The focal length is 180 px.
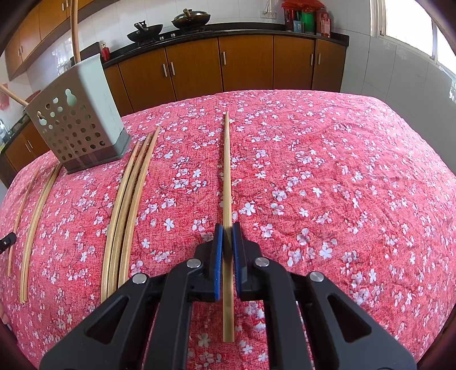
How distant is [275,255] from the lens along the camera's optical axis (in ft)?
0.364

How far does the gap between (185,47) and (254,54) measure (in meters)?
0.501

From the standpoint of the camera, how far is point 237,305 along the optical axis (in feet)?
0.304

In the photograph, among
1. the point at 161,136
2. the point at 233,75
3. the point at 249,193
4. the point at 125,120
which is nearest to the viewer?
the point at 249,193

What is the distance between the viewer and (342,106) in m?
0.270

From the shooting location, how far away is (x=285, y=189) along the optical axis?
148mm

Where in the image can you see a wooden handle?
(74, 30)

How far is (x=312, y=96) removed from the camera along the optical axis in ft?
0.980

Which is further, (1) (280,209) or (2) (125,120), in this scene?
(2) (125,120)

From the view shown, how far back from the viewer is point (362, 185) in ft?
0.470

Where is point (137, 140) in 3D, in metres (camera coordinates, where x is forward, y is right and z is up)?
(0.227, -0.131, 0.065)

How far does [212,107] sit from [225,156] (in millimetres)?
137

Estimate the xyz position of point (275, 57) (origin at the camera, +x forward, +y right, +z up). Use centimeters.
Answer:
(105.3, 36.4, 98.4)

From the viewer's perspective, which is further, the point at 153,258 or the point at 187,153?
the point at 187,153

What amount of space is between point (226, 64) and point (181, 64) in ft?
1.068

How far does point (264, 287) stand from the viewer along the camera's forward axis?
0.217 ft

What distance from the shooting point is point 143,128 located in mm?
247

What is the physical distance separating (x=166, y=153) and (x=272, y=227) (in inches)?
5.65
